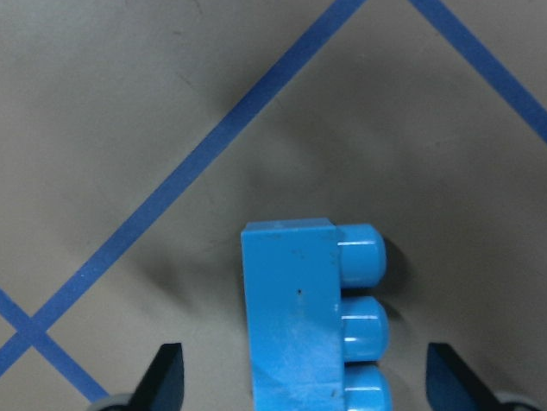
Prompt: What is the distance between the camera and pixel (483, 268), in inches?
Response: 7.3 in

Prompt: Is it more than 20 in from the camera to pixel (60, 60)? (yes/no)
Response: No

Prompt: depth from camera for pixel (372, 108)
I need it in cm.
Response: 18.1 cm

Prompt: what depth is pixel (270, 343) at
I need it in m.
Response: 0.159 m

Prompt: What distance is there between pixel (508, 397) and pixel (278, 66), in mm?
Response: 190 mm

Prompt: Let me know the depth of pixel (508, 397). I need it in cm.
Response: 18.9 cm

